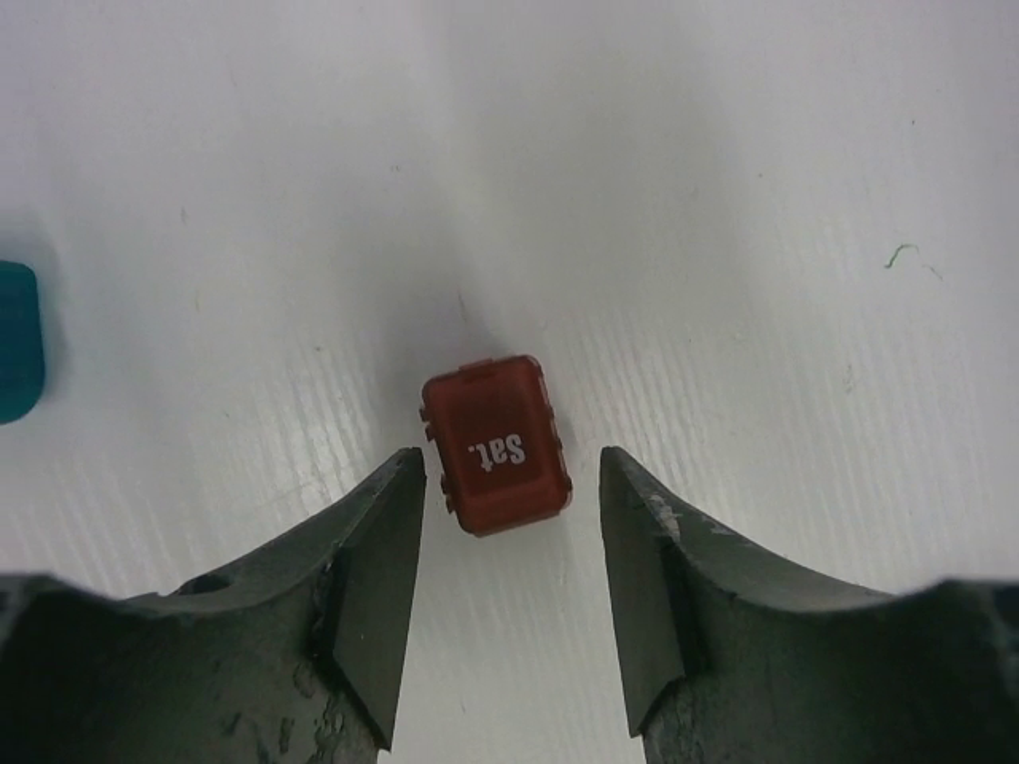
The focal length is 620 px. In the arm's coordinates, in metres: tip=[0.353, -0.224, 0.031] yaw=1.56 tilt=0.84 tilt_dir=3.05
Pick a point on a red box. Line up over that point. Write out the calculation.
Red box: pixel (486, 413)
Going straight down, the gripper lands at: (509, 461)
Offset right in the image ≈ -0.006 m
Offset up in the image ≈ 0.012 m
Image right, in the arm's axes = (cos(yaw), sin(yaw)) = (cos(1.56), sin(1.56)) = (0.011, 1.000)
Image up, in the arm's axes = (-sin(yaw), cos(yaw)) = (-1.000, 0.011)
Move = offset right × image right + offset up × image up = -0.006 × (0.011, 1.000) + 0.012 × (-1.000, 0.011) = (-0.012, -0.006) m
New position = tip + move = (0.353, -0.224) + (-0.012, -0.006) = (0.341, -0.230) m
Length of the move = √((-0.012)² + (-0.006)²) = 0.013 m
Already lined up (within 0.02 m)? 0.013 < 0.02, so yes
